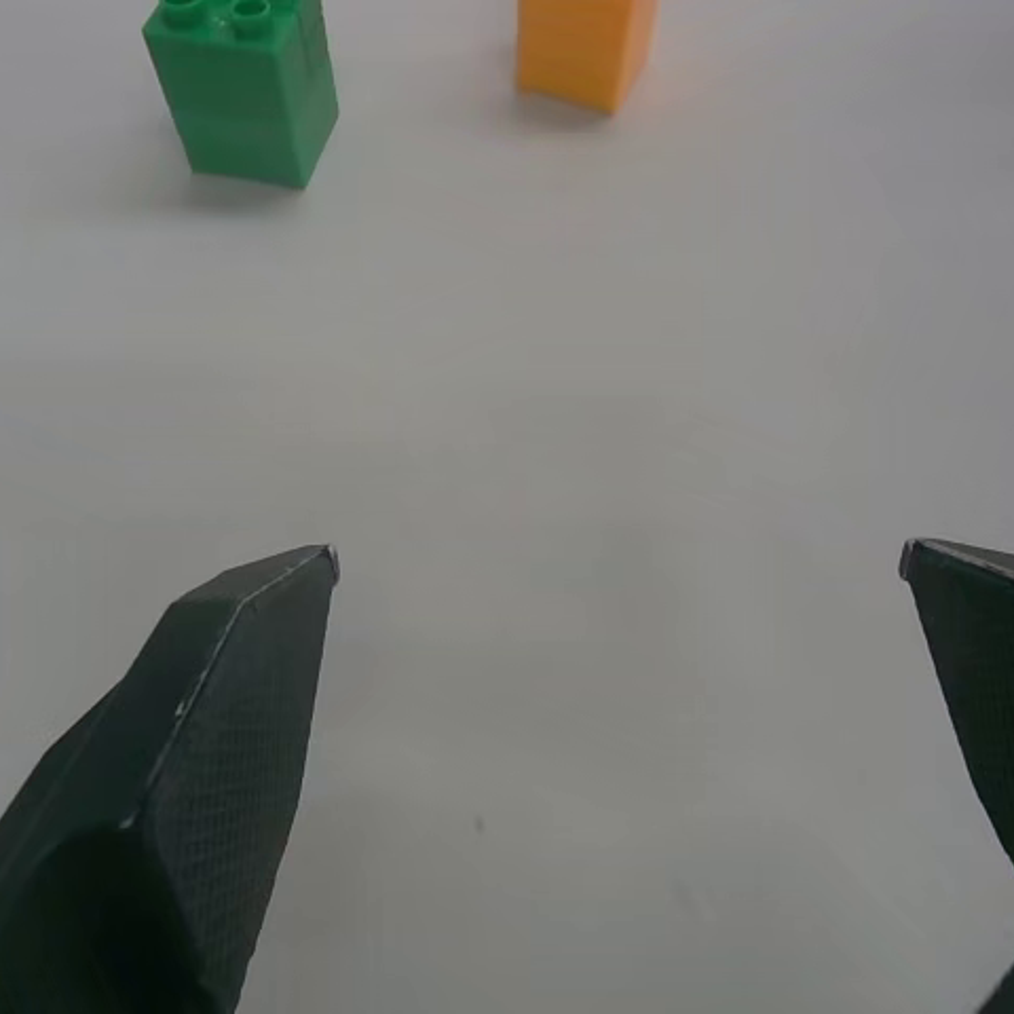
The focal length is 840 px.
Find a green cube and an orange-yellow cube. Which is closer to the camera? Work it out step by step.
Green cube: pixel (241, 83), depth: about 18.6 cm
Orange-yellow cube: pixel (581, 49), depth: about 20.9 cm
Depths: 18.6 < 20.9
Closer to the camera: green cube
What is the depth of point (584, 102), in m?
0.217
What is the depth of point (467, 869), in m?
0.117
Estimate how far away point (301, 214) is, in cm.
20.1
